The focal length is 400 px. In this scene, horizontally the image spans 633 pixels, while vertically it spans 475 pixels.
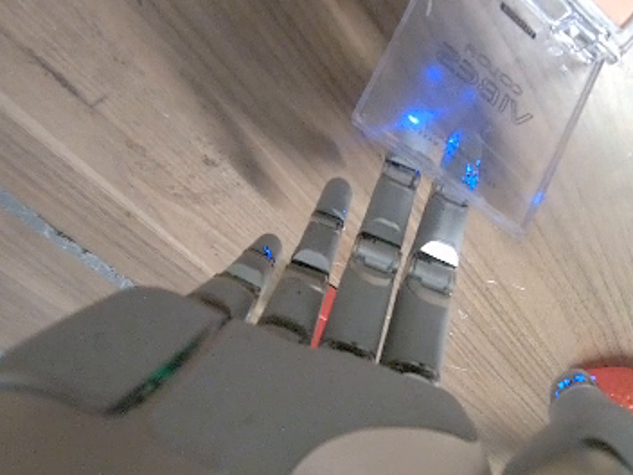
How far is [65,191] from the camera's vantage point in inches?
10.80

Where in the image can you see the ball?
(615, 393)

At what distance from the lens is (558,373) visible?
26.4cm

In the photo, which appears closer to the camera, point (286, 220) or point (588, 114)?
point (588, 114)

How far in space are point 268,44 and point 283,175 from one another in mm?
61

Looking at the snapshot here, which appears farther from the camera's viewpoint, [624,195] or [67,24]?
[67,24]

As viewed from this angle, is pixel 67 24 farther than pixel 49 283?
No

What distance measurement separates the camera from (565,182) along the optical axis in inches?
6.74

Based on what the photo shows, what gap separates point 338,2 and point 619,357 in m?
0.260

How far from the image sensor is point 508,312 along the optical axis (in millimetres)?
237

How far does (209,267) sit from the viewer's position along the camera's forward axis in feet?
0.945

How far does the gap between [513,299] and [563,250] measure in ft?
0.150

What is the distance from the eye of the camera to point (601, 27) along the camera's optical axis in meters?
0.125

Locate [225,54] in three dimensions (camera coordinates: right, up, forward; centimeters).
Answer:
(-3.7, 7.2, 18.3)

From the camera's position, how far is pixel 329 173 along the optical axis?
20.7 centimetres

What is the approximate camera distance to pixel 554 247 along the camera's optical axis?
195 millimetres

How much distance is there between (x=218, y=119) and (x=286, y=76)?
4.4 cm

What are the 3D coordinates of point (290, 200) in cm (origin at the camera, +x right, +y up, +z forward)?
(-1.3, 1.9, 22.7)
